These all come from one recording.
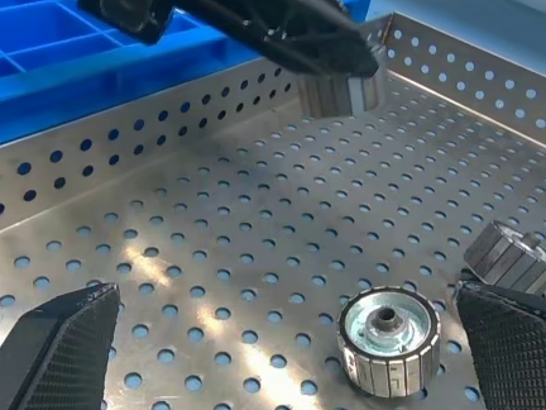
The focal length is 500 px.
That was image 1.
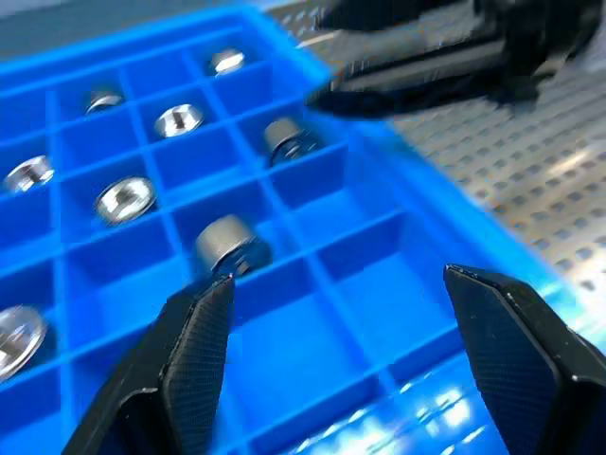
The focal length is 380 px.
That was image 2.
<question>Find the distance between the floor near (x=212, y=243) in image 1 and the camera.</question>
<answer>9.7 in</answer>
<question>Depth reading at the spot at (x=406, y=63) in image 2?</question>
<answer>6.0 in</answer>
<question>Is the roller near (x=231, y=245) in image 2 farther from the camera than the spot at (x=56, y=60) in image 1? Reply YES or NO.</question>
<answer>NO</answer>
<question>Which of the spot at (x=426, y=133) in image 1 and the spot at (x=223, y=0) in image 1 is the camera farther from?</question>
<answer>the spot at (x=426, y=133) in image 1</answer>
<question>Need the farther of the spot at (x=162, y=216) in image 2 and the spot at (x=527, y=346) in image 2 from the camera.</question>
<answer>the spot at (x=162, y=216) in image 2</answer>
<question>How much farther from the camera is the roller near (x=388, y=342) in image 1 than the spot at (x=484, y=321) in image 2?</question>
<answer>4.2 in</answer>
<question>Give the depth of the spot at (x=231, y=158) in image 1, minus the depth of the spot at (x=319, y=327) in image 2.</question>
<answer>5.3 in</answer>
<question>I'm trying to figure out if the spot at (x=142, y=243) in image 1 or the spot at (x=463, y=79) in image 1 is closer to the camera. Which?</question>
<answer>the spot at (x=142, y=243) in image 1</answer>
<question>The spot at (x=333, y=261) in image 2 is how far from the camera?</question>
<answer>6.7 in</answer>
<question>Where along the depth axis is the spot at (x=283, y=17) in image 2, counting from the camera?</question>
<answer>15.4 in</answer>
